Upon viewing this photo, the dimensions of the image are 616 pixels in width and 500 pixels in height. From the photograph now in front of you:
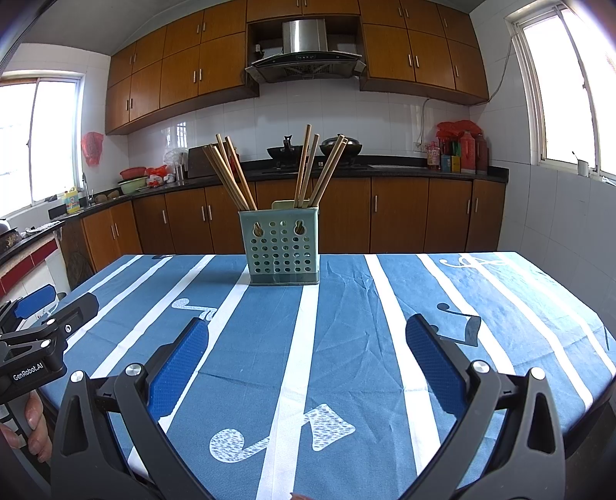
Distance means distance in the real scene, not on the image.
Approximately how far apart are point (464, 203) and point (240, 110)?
78.16 inches

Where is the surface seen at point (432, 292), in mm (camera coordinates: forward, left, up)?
(378, -221, -75)

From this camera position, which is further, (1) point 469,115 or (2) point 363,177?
(1) point 469,115

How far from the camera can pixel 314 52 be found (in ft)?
3.971

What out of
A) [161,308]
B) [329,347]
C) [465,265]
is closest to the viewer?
[329,347]

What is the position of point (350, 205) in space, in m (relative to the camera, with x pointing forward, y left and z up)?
(1.502, -0.274, 0.283)

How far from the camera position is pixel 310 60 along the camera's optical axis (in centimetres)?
126.9

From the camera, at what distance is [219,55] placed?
4.242 feet

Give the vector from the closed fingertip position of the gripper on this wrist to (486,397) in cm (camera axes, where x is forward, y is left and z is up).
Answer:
(-8.3, -5.3, -0.8)

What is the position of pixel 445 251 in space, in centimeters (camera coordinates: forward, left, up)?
(156.9, -102.4, -1.4)

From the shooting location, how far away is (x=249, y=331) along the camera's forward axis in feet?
1.018

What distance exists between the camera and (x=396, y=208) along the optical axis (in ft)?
4.871

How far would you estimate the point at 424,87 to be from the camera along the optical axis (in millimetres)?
1388

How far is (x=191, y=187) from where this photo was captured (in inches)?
59.20

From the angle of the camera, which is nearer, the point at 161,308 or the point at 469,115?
the point at 161,308

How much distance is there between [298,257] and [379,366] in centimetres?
22.9

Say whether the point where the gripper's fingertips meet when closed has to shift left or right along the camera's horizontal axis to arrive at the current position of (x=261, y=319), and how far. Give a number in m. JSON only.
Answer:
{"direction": "left", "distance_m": 0.069}

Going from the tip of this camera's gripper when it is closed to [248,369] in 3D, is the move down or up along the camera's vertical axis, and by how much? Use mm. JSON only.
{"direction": "down", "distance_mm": 102}

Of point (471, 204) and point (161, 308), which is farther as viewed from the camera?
point (471, 204)

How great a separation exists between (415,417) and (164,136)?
8.759ft

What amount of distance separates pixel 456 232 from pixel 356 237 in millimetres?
773

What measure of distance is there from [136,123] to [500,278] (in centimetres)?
270.9

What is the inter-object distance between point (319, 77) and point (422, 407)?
7.079 feet

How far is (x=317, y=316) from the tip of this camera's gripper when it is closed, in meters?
0.219

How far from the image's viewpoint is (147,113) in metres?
1.473

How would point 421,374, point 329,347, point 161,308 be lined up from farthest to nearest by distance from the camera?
point 161,308 > point 329,347 > point 421,374

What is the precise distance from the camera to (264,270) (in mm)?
420
